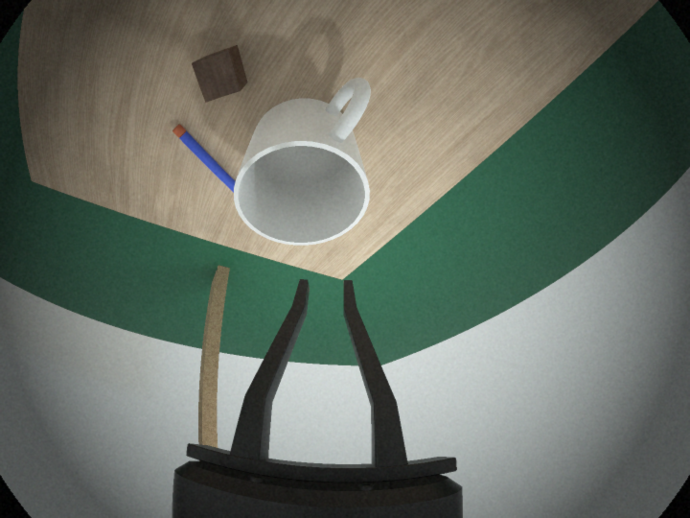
i need the depth for the mug seen at (306, 176)
Spell it out. -> twenty-two centimetres
distance from the mug seen at (306, 176) to the pen seen at (203, 156)? Spell it out. -> ten centimetres
need distance the spot at (222, 82) to the spot at (361, 60)
Spell it out. -> ten centimetres
How much farther from the camera is the pen seen at (203, 156) than the spot at (361, 60)? Spell it out. -> four centimetres
How far from the camera would you say the spot at (230, 110) is? Spell it out. -> sixteen centimetres
What is the depth value of the block seen at (220, 73)? Spell it out. -> twelve centimetres
Quick one: depth of the spot at (242, 296)? Spell it out. -> two hundred twenty-nine centimetres
Report the depth value at the spot at (569, 114). Spell it out. -> ninety-four centimetres
